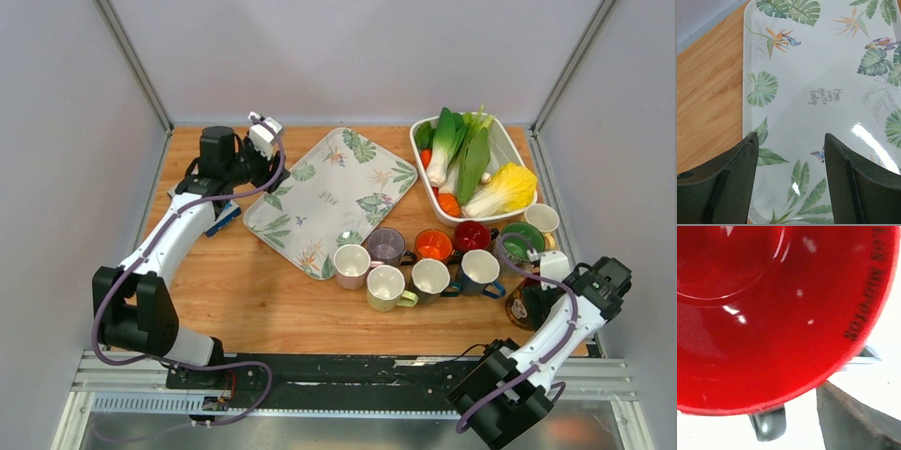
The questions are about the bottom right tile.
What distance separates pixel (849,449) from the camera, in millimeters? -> 135
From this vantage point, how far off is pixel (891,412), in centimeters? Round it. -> 10
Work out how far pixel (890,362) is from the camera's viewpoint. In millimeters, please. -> 311
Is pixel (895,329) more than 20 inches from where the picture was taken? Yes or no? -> no
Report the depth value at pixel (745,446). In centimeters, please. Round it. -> 29
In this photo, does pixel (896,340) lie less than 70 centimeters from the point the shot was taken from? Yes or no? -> yes
